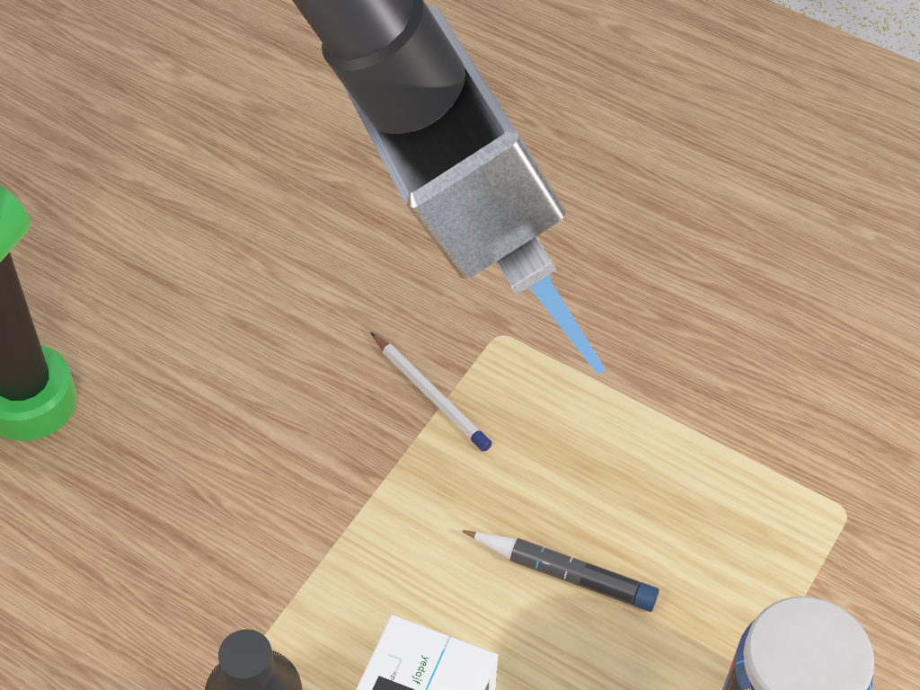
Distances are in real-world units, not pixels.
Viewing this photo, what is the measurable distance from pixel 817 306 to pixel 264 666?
581mm

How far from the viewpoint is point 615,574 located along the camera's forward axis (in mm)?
1110

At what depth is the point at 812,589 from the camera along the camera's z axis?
1.124 meters

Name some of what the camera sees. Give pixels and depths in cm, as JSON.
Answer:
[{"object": "pencil", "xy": [434, 394], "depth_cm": 120.3}]

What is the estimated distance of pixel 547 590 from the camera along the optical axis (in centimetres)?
112.0

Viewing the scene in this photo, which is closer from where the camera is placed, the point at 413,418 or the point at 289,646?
the point at 289,646

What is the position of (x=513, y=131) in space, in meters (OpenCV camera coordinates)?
(0.021, -0.085, 0.644)

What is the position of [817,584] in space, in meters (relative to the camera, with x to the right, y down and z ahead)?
(0.250, 0.168, 1.126)

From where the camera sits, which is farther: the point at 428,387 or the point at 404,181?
the point at 428,387

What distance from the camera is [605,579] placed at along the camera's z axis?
1106 mm

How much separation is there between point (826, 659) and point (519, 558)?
0.824ft

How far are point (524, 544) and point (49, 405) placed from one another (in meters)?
0.357

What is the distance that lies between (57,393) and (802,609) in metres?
0.553

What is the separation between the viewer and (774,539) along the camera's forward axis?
114.7 cm

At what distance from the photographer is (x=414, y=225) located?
1.314 m

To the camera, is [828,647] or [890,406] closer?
[828,647]

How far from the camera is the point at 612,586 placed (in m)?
1.105

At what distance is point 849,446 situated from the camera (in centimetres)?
119.5
